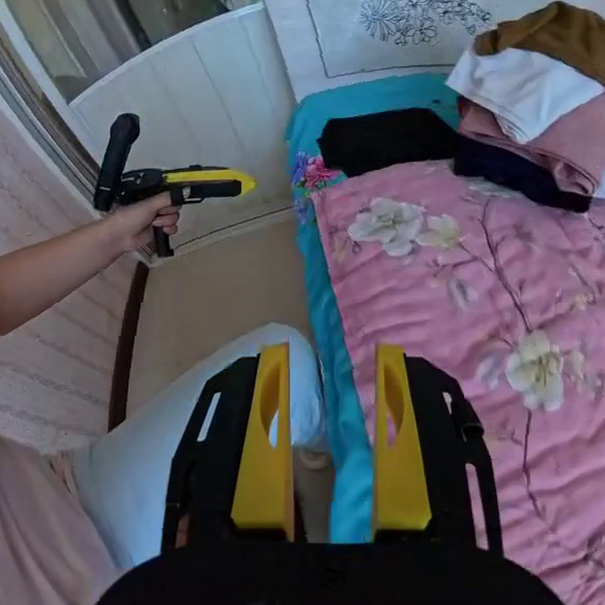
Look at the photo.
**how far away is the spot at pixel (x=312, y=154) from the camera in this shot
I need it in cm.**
59.6 cm

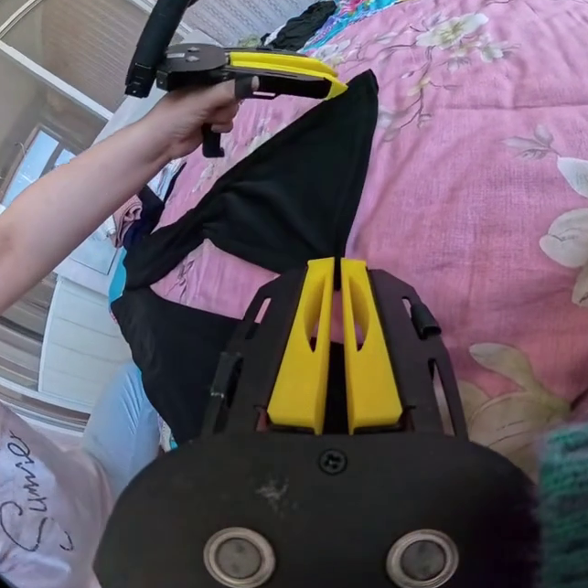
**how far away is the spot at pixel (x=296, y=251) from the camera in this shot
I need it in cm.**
20.0 cm

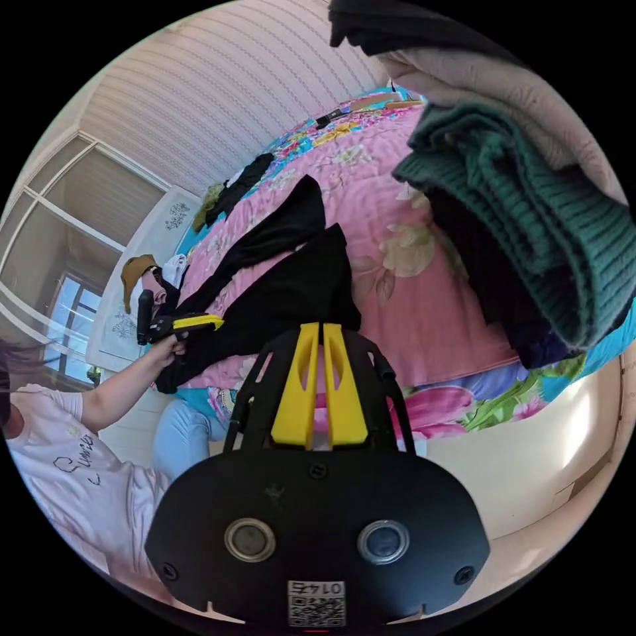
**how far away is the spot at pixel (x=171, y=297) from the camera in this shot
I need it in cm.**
68.4 cm

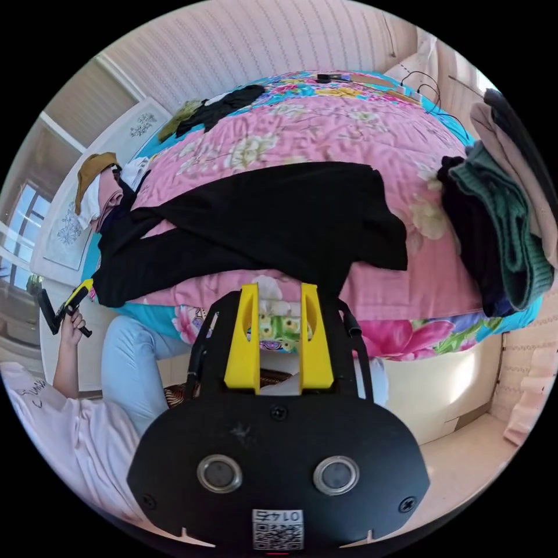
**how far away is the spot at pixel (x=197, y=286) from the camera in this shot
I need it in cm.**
26.3 cm

